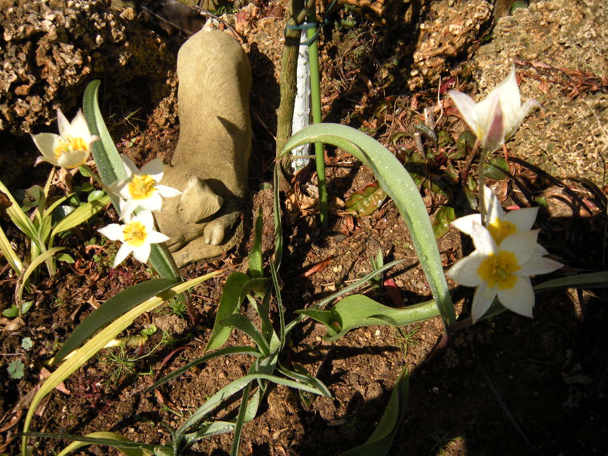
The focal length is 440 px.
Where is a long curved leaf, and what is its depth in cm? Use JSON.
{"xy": [396, 191], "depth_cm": 30.0}
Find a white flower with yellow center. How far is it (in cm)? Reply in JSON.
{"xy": [502, 271], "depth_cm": 27.5}
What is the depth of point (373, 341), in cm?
40.3
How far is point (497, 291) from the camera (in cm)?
27.5
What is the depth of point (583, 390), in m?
0.36
